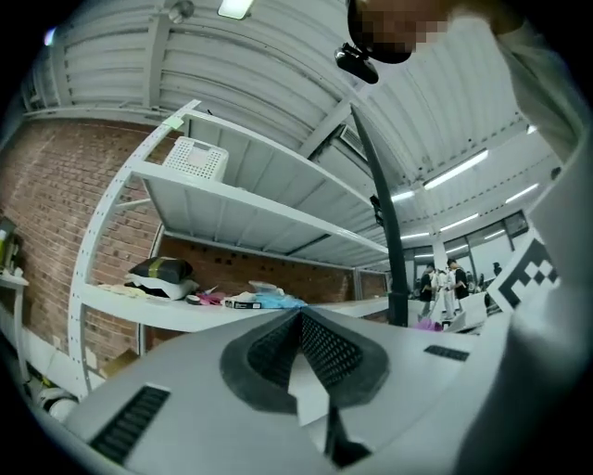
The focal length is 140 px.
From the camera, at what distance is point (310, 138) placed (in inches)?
56.99

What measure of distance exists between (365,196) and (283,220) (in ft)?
6.212

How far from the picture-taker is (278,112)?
123.9 cm

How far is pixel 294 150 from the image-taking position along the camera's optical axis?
171.9cm

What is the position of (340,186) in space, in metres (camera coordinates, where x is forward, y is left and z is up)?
(0.976, -0.323, 0.382)

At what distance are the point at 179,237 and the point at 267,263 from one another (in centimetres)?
69.4

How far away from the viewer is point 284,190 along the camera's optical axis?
1.055 metres

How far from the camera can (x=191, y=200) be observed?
19.27 inches

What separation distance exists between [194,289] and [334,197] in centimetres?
119.4

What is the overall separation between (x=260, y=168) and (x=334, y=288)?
1.370 meters

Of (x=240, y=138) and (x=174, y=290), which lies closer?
(x=174, y=290)

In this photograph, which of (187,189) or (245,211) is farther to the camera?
(245,211)

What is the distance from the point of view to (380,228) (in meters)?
1.594

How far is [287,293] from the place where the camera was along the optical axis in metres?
1.165

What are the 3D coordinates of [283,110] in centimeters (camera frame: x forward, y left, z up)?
(122.2, 15.5, 141.3)

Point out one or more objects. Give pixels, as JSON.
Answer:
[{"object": "red brick wall", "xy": [56, 214]}]

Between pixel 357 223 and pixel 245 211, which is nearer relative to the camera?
pixel 245 211

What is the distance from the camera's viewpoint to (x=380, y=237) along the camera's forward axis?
1.864m
